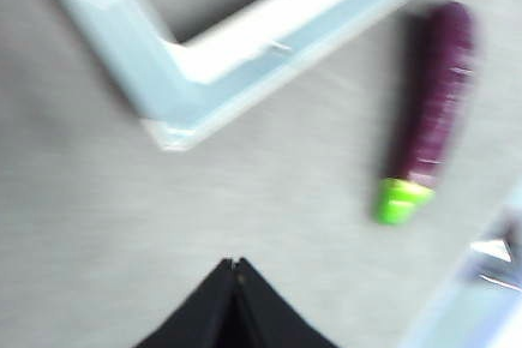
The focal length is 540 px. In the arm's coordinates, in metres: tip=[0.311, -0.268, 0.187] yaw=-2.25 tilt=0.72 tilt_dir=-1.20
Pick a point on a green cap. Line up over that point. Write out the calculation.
Green cap: at (401, 202)
Spot straight below the gripper: (103, 302)
Gap right in the picture ≈ 0.180 m
Gap up in the picture ≈ 0.060 m
Picture right, in the arm's axes = (cos(yaw), sin(yaw)) = (cos(-2.25), sin(-2.25)) = (-0.628, -0.778)
Picture up, in the arm's axes = (-sin(yaw), cos(yaw)) = (0.778, -0.628)
Move = gap right × picture right + gap up × picture up = 0.180 × (-0.628, -0.778) + 0.060 × (0.778, -0.628) = (-0.066, -0.178) m
Goal = tip + move = (0.311, -0.268) + (-0.066, -0.178) = (0.245, -0.446) m
Distance to move = √((-0.066)² + (-0.178)²) = 0.190 m
Lined up already (within 0.02 m)? 0.190 ≥ 0.02, so no
